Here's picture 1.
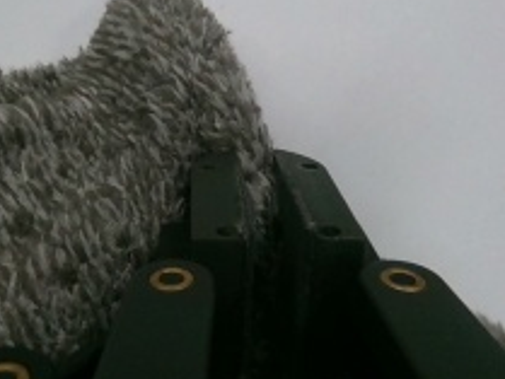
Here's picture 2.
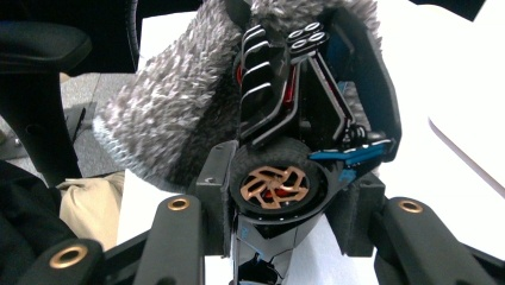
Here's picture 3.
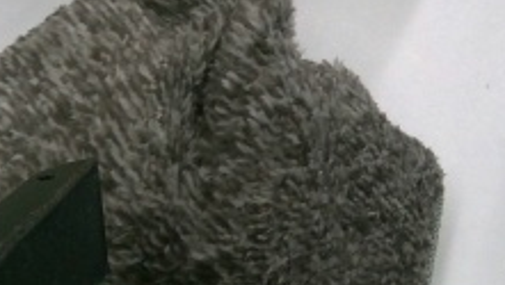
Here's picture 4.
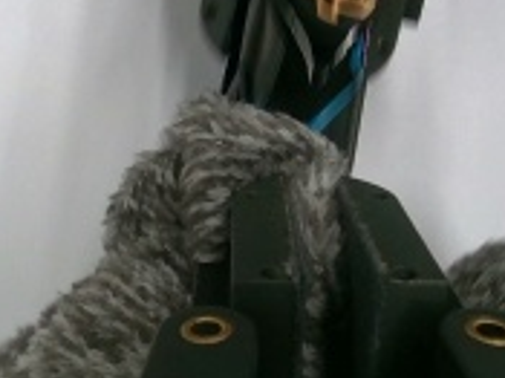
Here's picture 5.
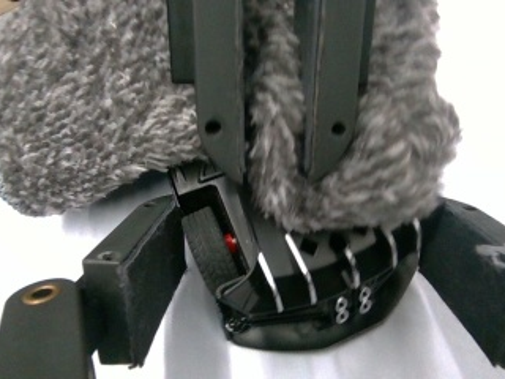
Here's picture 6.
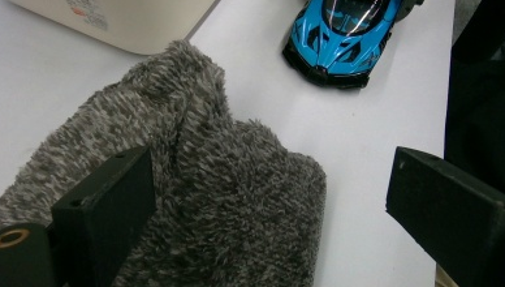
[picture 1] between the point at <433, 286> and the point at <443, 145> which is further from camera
point at <443, 145>
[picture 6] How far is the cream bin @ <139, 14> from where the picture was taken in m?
0.165
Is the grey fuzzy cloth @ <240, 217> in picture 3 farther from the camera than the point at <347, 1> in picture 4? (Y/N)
N.
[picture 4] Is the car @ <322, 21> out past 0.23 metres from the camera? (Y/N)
N.
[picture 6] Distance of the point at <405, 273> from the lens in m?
0.164
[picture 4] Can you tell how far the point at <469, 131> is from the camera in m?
0.202
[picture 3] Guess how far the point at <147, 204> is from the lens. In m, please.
0.108
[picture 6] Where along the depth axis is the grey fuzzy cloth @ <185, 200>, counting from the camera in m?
0.107
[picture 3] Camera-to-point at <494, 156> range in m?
0.190
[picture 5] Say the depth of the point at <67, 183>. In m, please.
0.094
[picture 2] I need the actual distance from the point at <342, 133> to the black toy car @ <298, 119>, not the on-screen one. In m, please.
0.013
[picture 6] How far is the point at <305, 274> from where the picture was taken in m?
0.136
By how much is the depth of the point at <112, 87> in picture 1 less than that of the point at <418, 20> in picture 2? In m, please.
0.335
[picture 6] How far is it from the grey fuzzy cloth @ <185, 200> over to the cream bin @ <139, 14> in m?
0.121
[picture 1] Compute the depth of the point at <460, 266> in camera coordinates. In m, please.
0.124
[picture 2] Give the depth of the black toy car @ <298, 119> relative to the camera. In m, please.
0.073
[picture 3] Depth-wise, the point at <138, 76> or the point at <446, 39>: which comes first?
point at <138, 76>
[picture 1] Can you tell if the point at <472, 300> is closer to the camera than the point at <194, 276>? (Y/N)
N.
